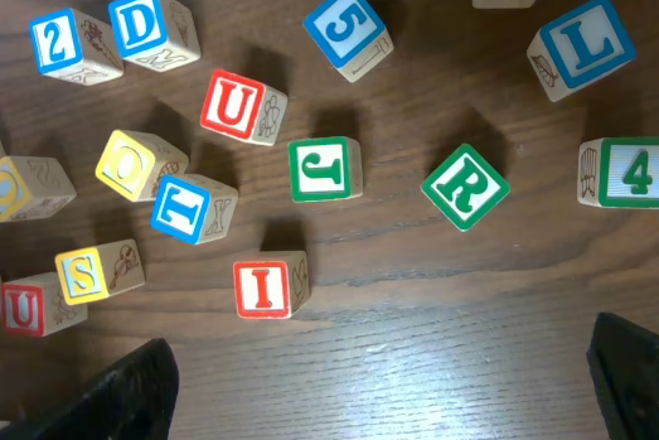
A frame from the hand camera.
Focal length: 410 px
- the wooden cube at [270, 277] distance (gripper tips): 123 mm
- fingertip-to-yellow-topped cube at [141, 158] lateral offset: left by 122 mm
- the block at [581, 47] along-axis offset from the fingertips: 115 mm
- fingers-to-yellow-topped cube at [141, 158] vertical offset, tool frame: up by 7 mm
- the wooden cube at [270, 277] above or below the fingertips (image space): above
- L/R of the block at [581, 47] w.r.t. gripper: right
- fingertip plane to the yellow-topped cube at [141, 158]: 136 mm
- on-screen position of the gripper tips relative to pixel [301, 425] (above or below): above
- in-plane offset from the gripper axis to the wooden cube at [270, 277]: left by 51 mm, down by 46 mm
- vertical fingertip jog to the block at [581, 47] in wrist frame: up by 63 mm
